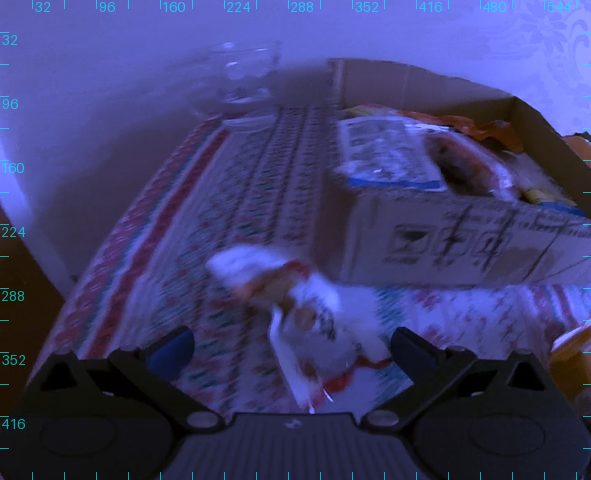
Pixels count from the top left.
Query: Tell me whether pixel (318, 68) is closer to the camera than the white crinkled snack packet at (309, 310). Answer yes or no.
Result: No
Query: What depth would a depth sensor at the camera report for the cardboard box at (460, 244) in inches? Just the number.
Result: 5.5
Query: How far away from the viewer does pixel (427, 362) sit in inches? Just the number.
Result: 3.8
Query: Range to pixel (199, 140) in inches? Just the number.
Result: 12.1
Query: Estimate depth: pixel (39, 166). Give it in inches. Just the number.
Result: 18.1
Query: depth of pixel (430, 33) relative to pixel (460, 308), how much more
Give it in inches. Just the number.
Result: 4.2
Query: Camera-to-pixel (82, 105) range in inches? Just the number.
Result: 14.6
